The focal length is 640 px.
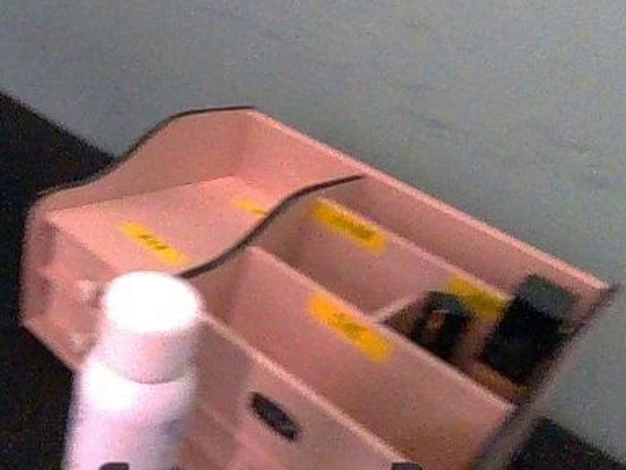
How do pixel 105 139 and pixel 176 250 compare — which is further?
pixel 105 139

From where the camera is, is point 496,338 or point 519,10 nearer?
point 496,338

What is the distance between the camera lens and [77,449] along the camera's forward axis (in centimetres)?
22.8

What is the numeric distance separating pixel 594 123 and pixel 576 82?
2.9 centimetres

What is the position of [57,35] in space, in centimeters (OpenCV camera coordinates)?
(-28.2, -22.2, 69.4)

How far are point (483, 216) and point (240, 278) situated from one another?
211 millimetres

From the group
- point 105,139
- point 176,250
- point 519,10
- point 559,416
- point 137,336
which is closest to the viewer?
point 137,336

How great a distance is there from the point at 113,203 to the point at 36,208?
5.4 cm

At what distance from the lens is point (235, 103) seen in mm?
587

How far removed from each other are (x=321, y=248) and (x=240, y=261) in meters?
0.066

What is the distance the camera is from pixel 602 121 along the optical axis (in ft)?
1.438

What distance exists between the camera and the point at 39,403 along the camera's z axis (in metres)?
0.344

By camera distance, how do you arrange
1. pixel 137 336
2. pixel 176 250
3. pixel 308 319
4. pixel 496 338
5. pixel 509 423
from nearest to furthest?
1. pixel 137 336
2. pixel 509 423
3. pixel 496 338
4. pixel 308 319
5. pixel 176 250

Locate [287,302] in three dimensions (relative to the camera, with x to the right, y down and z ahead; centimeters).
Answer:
(-1.4, 3.7, 35.1)

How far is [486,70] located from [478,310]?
194 mm

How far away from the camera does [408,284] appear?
37.5 centimetres

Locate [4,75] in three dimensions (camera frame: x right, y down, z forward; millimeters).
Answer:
(-380, -197, 762)

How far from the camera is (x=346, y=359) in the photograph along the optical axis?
0.336 metres

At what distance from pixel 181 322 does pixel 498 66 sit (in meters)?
0.335

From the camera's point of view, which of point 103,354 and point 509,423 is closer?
point 103,354

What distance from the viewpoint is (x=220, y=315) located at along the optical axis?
0.370m

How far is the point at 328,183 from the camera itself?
40.6cm

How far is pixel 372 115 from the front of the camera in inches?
20.48
